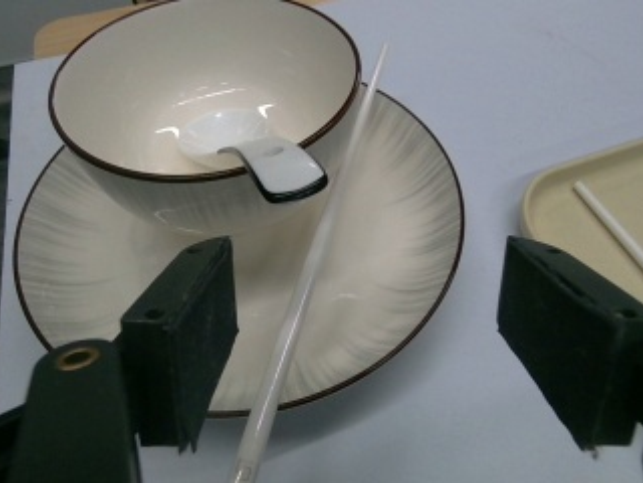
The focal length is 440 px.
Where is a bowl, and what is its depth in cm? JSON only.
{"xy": [199, 75], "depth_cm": 20.1}
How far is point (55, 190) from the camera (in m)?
0.19
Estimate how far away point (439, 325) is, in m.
0.18
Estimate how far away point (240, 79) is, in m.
0.21
